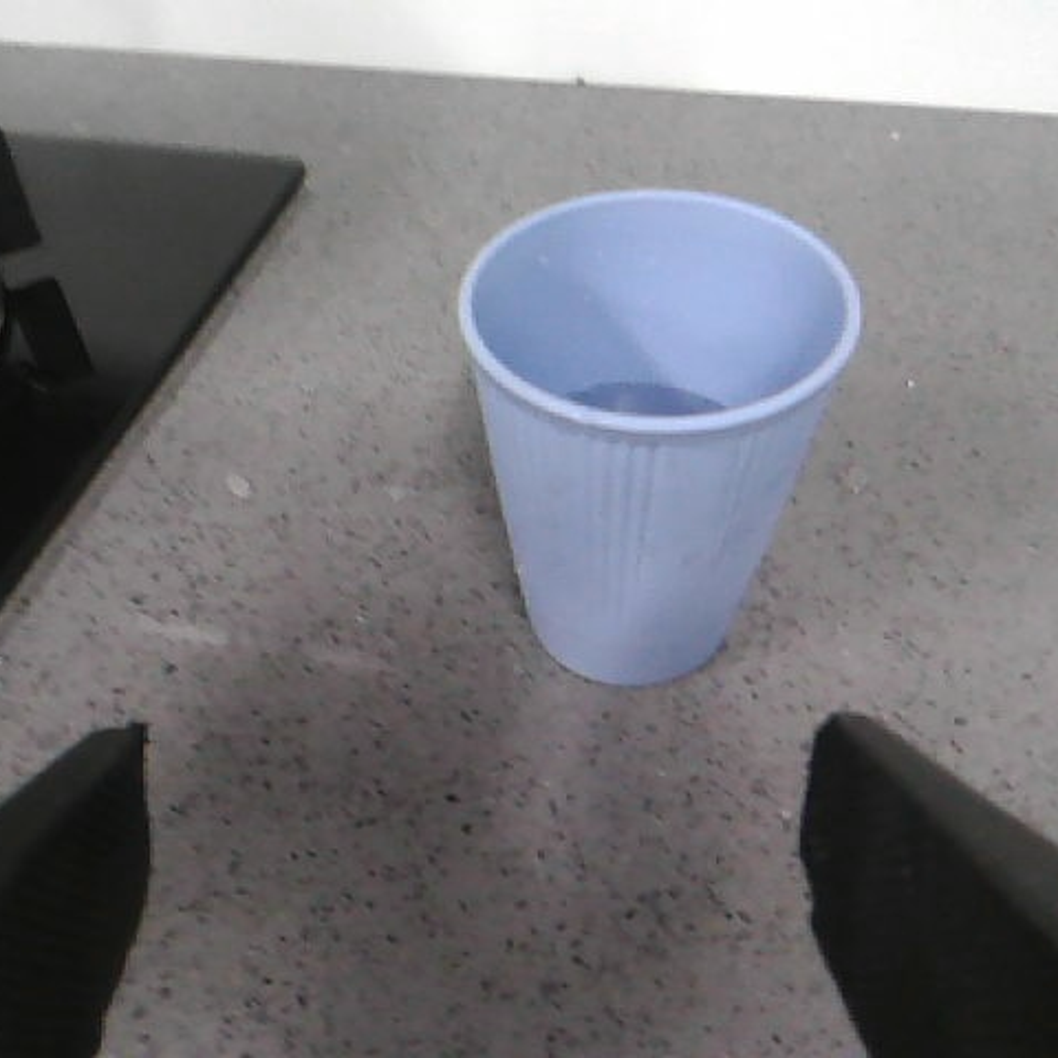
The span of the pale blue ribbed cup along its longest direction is 11.3 cm.
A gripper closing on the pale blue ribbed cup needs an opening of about 7.8 cm.
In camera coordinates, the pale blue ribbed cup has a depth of 20.8 cm.
